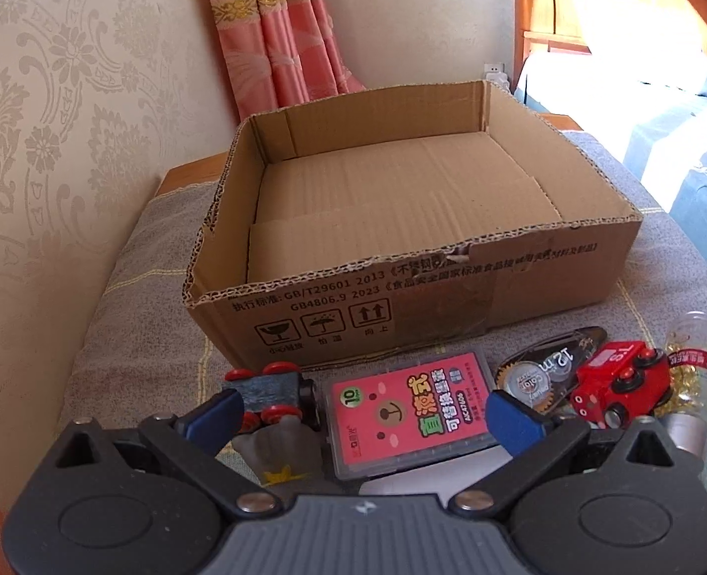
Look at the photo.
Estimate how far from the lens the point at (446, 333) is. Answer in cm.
20.7
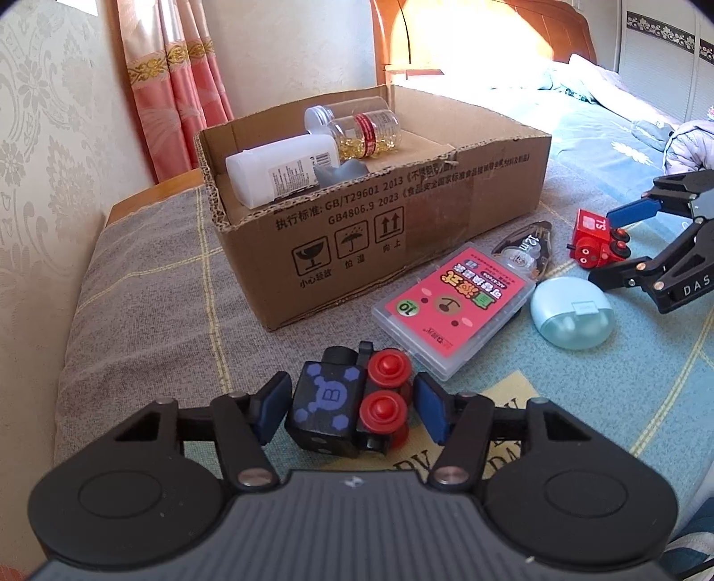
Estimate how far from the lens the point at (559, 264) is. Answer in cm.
21.5
